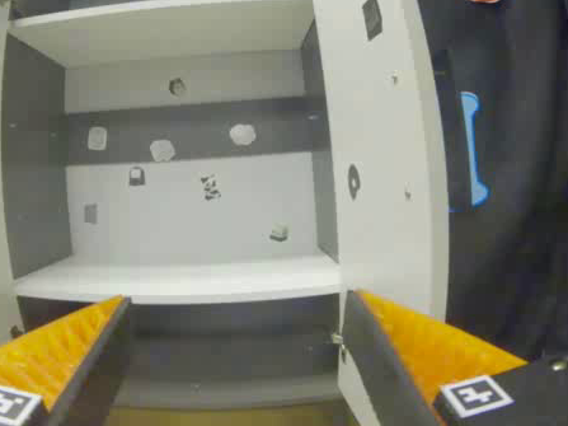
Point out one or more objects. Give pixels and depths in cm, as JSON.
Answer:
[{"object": "open shoe cabinet", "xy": [179, 32], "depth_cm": 61.4}]

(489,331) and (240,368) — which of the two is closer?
(240,368)

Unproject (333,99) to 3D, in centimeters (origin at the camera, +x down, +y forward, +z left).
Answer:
(-15.4, 47.7, -6.3)

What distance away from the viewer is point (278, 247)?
2.692ft

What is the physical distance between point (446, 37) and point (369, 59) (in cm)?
68.2

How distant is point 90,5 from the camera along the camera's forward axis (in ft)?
2.248

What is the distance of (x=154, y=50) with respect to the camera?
691 mm

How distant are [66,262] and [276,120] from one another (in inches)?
20.61

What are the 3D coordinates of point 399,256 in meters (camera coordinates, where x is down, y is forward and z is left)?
(0.043, 0.330, -0.096)

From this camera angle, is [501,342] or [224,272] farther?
[501,342]

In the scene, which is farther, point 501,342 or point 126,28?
point 501,342

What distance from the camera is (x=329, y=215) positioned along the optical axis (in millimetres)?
683

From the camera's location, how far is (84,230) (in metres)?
0.778

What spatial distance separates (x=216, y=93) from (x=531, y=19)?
2.864 feet

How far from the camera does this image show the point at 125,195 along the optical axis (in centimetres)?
77.7

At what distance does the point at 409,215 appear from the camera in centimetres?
30.2

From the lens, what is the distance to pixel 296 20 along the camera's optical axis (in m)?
0.616

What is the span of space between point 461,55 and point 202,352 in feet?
3.039
